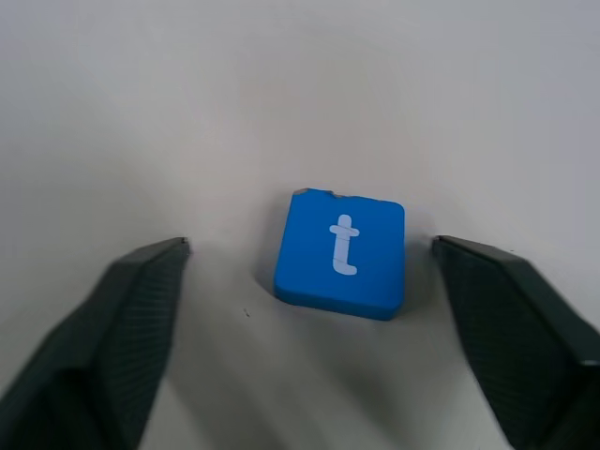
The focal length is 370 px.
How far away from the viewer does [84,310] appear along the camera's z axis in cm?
6.2

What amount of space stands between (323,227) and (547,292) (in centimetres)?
5.2

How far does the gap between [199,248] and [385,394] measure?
62 mm

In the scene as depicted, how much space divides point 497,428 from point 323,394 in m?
0.039

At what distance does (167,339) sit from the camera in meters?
0.078

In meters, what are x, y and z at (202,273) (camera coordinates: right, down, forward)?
(-0.025, 0.013, 0.103)

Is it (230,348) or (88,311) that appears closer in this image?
(88,311)

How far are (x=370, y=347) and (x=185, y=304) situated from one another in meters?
0.050

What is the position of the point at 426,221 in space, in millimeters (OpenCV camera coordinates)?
(40, -1, 113)

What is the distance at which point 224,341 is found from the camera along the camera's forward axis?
0.093 meters

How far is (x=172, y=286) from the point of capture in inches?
3.22

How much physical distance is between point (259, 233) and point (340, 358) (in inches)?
1.64

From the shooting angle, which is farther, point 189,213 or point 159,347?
point 189,213

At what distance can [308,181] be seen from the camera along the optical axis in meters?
0.119

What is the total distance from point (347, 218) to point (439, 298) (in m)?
0.034

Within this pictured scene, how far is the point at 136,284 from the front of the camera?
2.67 inches

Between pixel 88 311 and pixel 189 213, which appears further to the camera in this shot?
pixel 189 213

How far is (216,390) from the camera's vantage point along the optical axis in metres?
0.087

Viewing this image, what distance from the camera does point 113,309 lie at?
62mm

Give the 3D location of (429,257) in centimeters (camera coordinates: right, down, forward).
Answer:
(4.0, 0.9, 10.9)

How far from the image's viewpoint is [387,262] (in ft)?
0.313
